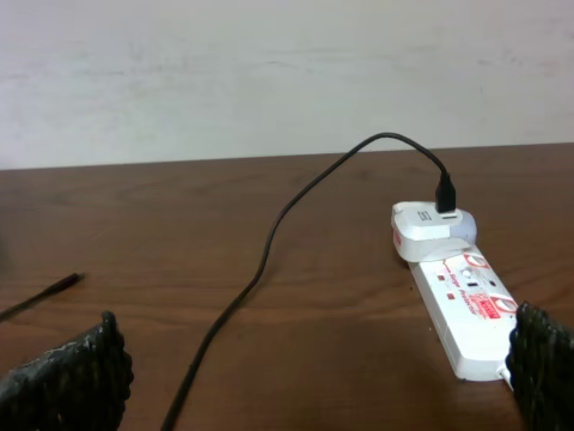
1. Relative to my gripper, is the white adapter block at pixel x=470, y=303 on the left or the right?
To reach the white adapter block at pixel x=470, y=303, the hand has to go right.
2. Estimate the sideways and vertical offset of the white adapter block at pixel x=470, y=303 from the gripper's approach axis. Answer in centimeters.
To center the white adapter block at pixel x=470, y=303 on the tool axis, the gripper moves 12.1 centimeters to the right and 11.4 centimeters down.
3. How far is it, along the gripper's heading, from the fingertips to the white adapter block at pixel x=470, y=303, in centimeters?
For the fingertips to be even with the white adapter block at pixel x=470, y=303, the arm must advance 17.0 centimeters.
